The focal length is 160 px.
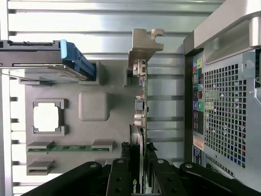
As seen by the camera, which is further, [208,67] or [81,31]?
[81,31]

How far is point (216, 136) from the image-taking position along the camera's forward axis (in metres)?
0.217

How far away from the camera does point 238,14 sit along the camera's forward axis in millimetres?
150

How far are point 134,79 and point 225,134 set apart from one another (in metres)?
0.160

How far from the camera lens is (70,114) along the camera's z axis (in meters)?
0.292

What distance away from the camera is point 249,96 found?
15.6 centimetres

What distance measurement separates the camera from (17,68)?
14.6 centimetres

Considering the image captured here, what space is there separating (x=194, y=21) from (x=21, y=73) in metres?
0.298

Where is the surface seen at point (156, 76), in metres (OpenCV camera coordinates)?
(0.050, -0.044, 0.303)

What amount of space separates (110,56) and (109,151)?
0.557ft

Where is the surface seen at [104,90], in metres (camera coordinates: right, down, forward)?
(-0.047, -0.017, 0.293)

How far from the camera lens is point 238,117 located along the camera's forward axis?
6.78 inches

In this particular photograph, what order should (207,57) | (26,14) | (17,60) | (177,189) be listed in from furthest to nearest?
1. (26,14)
2. (207,57)
3. (17,60)
4. (177,189)

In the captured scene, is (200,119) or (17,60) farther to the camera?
(200,119)

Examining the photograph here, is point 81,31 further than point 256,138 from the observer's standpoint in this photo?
Yes

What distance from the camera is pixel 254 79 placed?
0.495ft

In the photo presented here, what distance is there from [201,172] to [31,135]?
29.3cm

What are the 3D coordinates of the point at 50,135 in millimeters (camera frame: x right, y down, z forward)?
(-139, 62, 279)

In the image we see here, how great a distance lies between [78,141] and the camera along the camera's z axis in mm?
294

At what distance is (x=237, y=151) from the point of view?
6.88 inches

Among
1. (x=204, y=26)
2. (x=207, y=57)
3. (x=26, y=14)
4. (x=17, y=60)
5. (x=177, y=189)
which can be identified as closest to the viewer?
(x=177, y=189)

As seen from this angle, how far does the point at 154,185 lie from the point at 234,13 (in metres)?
0.174

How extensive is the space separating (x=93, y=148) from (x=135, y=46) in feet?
0.696
